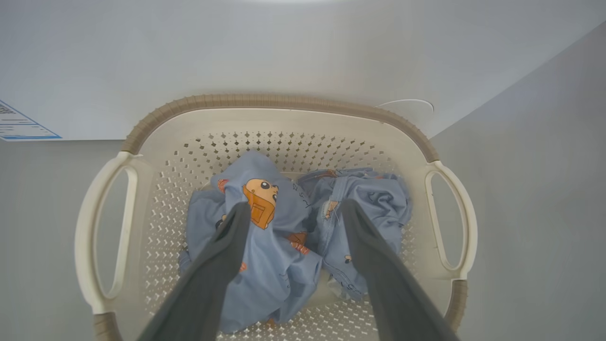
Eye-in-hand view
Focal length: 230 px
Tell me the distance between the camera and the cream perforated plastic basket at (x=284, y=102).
The depth is 22.9 centimetres.
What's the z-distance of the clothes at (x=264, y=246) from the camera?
20.2 centimetres from the camera.
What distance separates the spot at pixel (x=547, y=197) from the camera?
Around 42.0 centimetres.
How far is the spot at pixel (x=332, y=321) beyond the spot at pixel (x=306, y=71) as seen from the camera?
Looks like 4.7 centimetres.
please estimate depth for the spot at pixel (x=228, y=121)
Roughly 23.0 centimetres from the viewpoint.
